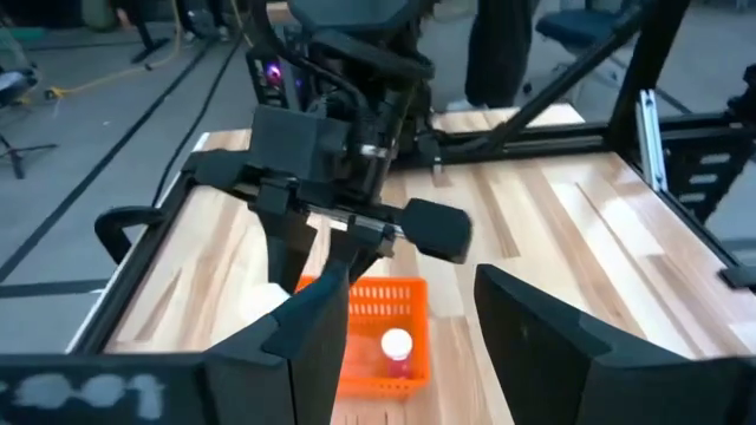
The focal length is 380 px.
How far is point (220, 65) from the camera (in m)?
3.566
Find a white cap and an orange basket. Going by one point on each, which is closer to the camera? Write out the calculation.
White cap: at (397, 340), depth ≈ 33.3 cm
Orange basket: at (386, 299), depth ≈ 40.8 cm
Comparison: 33.3 < 40.8
Closer: white cap
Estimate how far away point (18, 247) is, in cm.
182.8
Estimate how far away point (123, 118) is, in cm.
284.0
